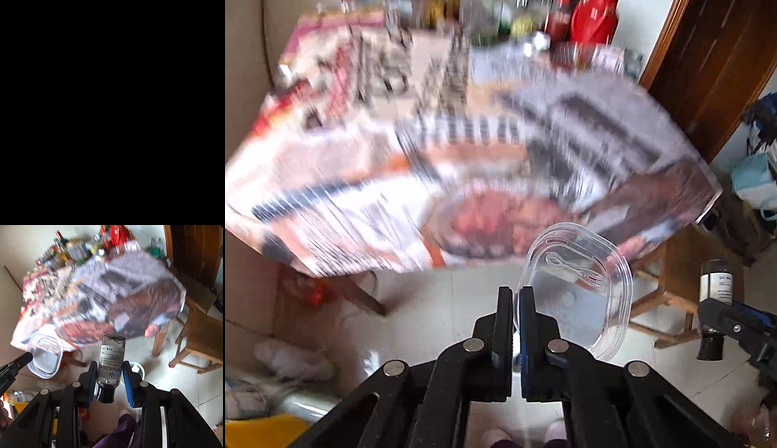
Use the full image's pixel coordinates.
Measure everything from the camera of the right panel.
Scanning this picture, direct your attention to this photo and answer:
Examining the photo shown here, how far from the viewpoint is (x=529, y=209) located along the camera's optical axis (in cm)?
27.0

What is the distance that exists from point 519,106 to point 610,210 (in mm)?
178

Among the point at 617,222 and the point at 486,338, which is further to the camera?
the point at 617,222

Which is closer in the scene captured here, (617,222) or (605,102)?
(617,222)

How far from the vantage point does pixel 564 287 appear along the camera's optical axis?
0.15m

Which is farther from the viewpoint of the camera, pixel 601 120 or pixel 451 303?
pixel 451 303

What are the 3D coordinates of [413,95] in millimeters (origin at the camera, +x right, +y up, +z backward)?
(-126, 182, -317)

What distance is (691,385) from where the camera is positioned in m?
0.72

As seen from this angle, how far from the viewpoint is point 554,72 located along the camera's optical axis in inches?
15.89

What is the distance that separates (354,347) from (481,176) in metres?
0.83

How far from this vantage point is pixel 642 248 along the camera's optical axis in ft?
1.28

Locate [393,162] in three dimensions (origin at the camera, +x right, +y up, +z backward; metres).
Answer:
(-0.110, 0.062, -0.242)

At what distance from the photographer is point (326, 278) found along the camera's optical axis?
0.48m

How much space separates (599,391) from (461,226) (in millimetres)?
248

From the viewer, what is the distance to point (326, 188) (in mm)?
220

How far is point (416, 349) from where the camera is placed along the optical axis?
0.75m

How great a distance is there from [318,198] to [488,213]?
7.28 inches

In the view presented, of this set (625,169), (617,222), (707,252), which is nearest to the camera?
(625,169)

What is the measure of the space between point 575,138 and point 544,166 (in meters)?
0.07

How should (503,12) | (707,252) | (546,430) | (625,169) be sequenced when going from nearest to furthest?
(625,169) < (503,12) < (707,252) < (546,430)

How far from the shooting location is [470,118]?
29.2cm

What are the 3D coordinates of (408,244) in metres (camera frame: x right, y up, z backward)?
(-0.117, -0.026, -0.312)

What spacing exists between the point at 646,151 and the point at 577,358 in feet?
1.05
